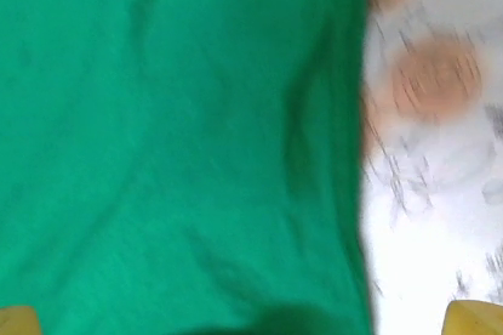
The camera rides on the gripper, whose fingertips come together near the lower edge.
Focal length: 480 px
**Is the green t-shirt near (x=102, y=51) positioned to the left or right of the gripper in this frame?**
Left.

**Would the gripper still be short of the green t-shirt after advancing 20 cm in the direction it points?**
No.

